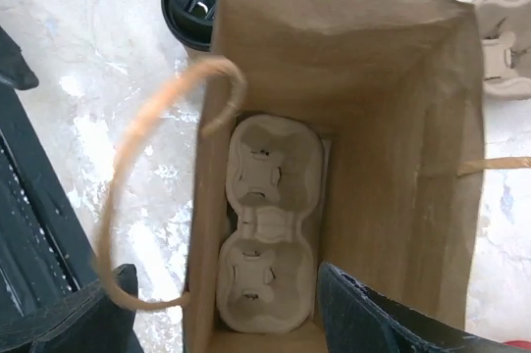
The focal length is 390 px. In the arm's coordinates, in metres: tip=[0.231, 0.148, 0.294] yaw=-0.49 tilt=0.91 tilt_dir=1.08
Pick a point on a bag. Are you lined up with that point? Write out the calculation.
Bag: at (374, 65)
Going straight down, the gripper lands at: (231, 251)
Gap right in the picture ≈ 0.086 m
Gap up in the picture ≈ 0.116 m
Picture right, in the arm's axes = (cos(yaw), sin(yaw)) = (cos(-0.49), sin(-0.49)) = (0.882, -0.471)
Picture up, in the arm's axes = (-sin(yaw), cos(yaw)) = (0.471, 0.882)
Move = gap right × picture right + gap up × picture up = 0.086 × (0.882, -0.471) + 0.116 × (0.471, 0.882) = (0.130, 0.062) m
New position = tip + move = (0.231, 0.148) + (0.130, 0.062) = (0.361, 0.210) m
Length of the move = √(0.130² + 0.062²) = 0.144 m
Lined up (within 0.02 m)? 0.144 ≥ 0.02, so no
